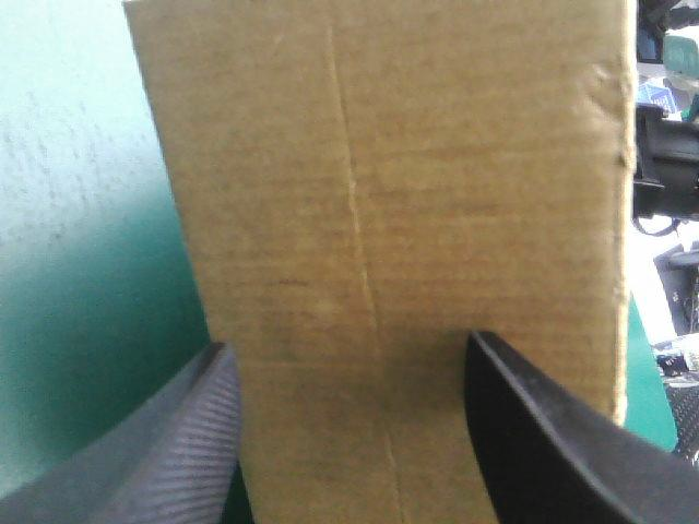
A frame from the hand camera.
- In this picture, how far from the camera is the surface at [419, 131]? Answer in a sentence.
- The surface at [419, 131] is at a depth of 11.1 cm.
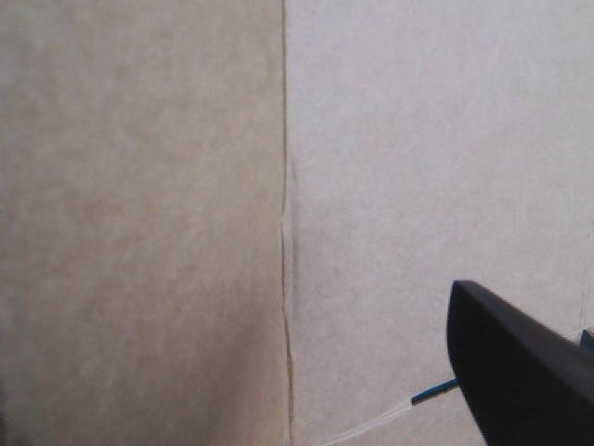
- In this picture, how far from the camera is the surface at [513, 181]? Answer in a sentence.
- The surface at [513, 181] is at a depth of 22.4 cm.
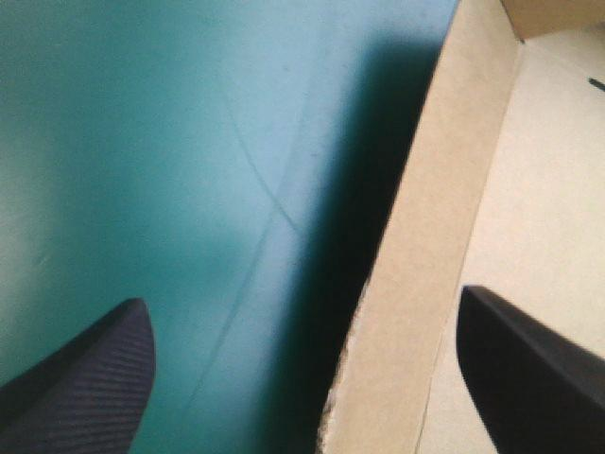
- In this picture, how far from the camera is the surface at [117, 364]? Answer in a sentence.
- The surface at [117, 364] is at a depth of 9.8 cm.
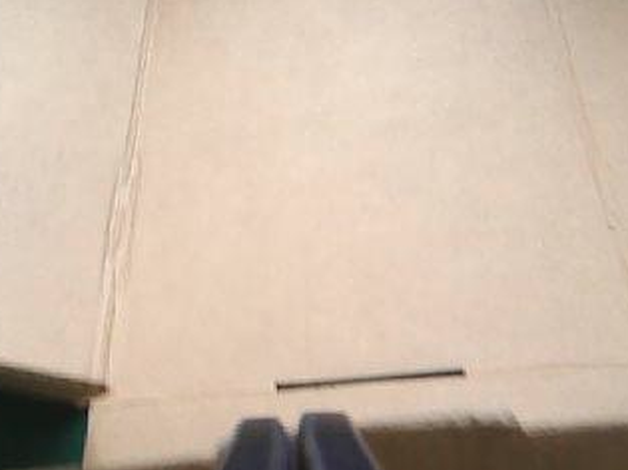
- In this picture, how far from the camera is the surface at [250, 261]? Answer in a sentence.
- The surface at [250, 261] is at a depth of 34.7 cm.
